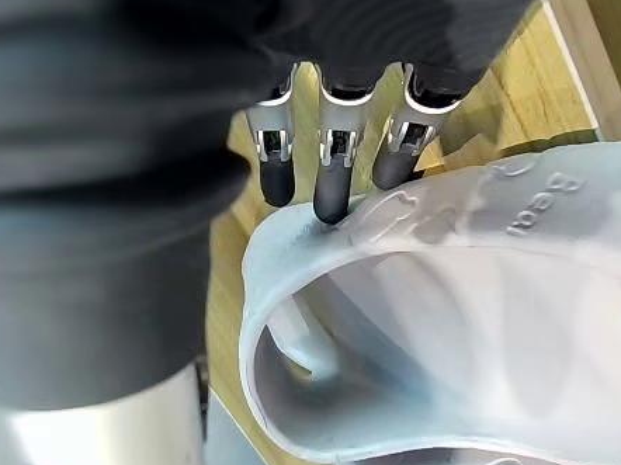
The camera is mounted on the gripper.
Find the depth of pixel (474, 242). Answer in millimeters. About 101mm.
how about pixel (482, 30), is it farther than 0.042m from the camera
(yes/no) Yes.
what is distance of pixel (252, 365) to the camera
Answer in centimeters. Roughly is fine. About 16cm.
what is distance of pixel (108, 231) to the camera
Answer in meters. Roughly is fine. About 0.04m.
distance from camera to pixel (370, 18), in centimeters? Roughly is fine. About 6cm.
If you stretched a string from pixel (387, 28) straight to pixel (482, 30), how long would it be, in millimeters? About 17mm.
